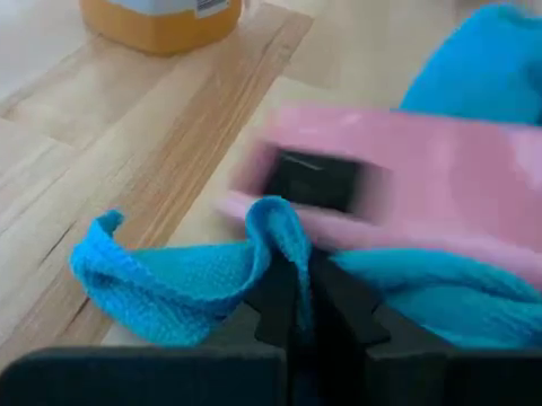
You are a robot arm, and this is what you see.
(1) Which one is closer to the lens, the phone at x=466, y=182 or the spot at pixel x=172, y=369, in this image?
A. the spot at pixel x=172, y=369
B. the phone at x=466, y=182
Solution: A. the spot at pixel x=172, y=369
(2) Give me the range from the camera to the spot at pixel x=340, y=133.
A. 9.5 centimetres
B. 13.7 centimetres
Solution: B. 13.7 centimetres
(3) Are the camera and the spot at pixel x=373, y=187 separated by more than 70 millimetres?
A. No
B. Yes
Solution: B. Yes
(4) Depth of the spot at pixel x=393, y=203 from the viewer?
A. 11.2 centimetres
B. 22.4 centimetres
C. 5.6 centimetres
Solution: A. 11.2 centimetres
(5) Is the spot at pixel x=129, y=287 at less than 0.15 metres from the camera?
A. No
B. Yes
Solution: B. Yes
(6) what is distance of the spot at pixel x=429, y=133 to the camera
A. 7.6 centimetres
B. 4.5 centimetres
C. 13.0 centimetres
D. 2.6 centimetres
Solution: C. 13.0 centimetres
